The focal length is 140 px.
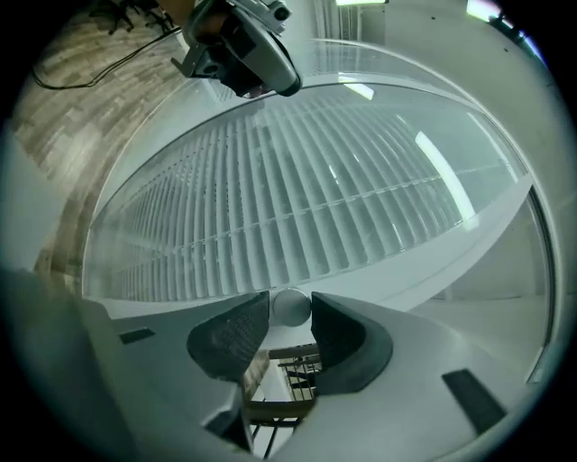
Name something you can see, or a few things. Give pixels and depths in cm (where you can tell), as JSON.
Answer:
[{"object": "white knob", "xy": [291, 305]}, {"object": "blinds", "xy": [298, 207], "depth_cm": 16.9}]

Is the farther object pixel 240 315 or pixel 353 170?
pixel 353 170

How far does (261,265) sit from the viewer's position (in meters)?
0.154

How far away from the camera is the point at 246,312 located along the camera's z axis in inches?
2.95

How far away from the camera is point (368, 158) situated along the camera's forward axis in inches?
6.93

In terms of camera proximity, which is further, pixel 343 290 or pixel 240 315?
pixel 343 290

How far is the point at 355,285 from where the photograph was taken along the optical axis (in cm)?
12.3

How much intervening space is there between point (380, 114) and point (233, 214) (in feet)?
1.148

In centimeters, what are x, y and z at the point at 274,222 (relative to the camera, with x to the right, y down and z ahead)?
(-1.8, -0.6, 16.9)

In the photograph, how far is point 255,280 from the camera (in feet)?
0.491

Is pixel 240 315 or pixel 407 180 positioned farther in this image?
pixel 407 180

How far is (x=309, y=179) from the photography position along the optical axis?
0.591 feet

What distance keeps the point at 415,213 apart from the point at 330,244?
0.120m

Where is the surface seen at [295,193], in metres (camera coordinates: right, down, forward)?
(0.009, -0.045, 0.176)

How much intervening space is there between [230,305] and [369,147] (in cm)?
26.4

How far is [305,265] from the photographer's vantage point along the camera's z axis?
14.4cm

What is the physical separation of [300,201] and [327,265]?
8.5 cm

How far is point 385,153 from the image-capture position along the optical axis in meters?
0.173
